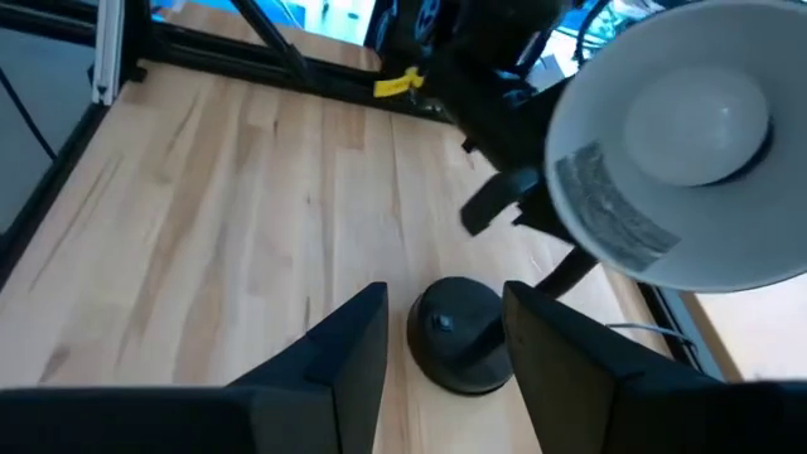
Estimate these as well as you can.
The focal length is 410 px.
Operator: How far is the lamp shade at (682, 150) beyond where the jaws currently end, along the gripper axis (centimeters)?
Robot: around 12.2 centimetres
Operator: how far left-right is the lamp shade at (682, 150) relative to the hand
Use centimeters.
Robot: right by 13.4 centimetres
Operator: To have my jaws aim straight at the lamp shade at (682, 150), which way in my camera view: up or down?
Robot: up
